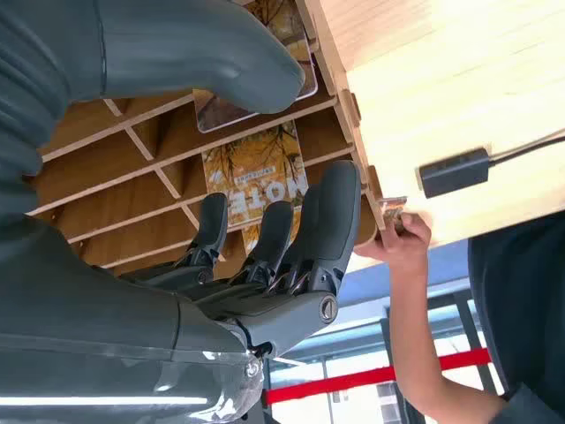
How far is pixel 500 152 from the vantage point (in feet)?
1.353

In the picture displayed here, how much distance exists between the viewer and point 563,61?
1.030 ft

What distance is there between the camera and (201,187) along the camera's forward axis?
204mm

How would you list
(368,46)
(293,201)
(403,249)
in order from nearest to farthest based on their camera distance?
(293,201) < (368,46) < (403,249)

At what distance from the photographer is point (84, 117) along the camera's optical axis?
0.186 m

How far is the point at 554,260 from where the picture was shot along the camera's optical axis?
0.599 m

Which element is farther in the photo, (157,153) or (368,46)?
(368,46)

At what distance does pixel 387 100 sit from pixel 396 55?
0.150ft

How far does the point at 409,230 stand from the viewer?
50.0cm

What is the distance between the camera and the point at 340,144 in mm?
183

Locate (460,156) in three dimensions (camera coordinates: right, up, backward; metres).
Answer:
(0.193, 0.060, -0.405)

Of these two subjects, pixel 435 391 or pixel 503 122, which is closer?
pixel 503 122

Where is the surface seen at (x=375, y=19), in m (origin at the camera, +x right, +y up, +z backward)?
(0.065, 0.134, -0.263)

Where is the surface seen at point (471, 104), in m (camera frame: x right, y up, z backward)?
(0.175, 0.099, -0.345)

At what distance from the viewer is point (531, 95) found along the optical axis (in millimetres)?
344

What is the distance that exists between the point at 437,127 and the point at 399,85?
77 mm

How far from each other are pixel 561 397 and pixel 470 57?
1.733 feet

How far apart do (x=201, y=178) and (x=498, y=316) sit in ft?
2.091

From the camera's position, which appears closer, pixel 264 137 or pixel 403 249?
pixel 264 137

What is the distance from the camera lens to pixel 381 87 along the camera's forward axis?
1.035 ft

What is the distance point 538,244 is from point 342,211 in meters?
0.629

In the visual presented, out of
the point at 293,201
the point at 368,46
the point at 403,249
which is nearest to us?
the point at 293,201

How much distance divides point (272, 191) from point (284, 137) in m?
0.027
